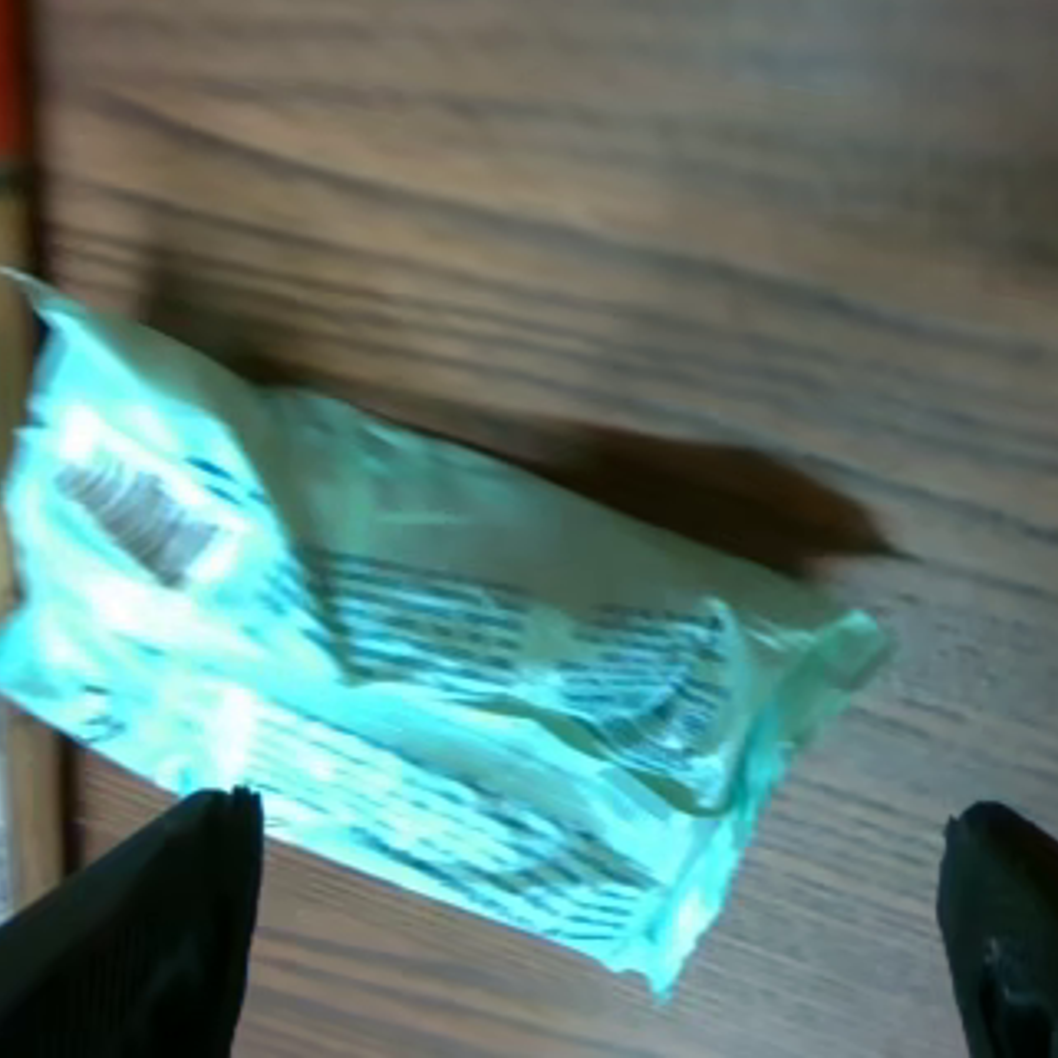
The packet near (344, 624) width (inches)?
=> 2.5
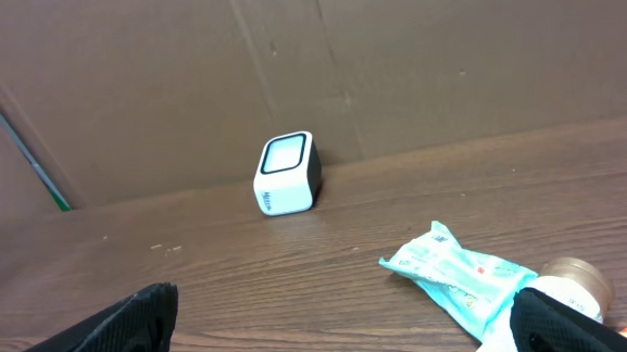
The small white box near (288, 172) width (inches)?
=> 4.3
